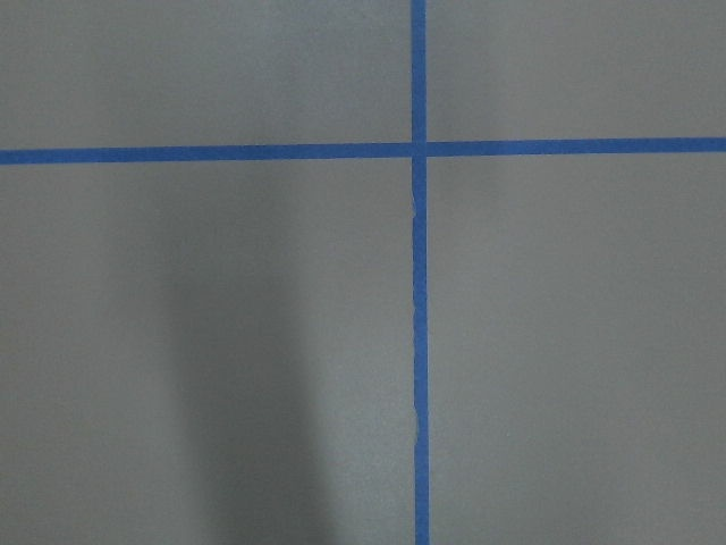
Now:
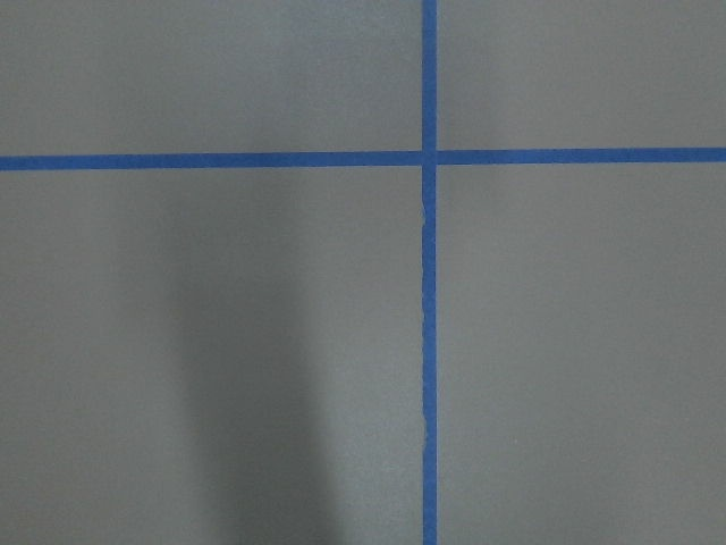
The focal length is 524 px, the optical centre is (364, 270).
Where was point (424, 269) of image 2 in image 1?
[415, 262]
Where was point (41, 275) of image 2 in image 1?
[28, 270]
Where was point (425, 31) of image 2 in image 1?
[415, 21]
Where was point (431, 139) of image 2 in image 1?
[421, 130]
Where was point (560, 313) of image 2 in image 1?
[552, 306]
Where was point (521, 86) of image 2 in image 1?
[511, 77]
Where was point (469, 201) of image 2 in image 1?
[459, 193]
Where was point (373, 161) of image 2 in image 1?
[363, 153]
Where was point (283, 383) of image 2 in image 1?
[273, 377]
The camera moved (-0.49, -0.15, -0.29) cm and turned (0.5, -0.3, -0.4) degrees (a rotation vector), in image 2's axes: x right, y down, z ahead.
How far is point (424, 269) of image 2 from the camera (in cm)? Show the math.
In image 1: (415, 262)
Lens distortion: small
With the camera's turn undone = (415, 262) rotated by (-0.5, 0.3, 0.4) degrees = (418, 267)
Disparity in x = 418 - 424 = -6 px, too small to triangulate
Depth by eye ≈ 36.5 cm
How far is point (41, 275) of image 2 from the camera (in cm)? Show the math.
In image 1: (28, 270)
Lens distortion: small
With the camera's turn undone = (28, 270) rotated by (-0.5, 0.3, 0.4) degrees = (32, 272)
Disparity in x = 32 - 41 = -9 px, too small to triangulate
Depth by eye ≈ 36.8 cm
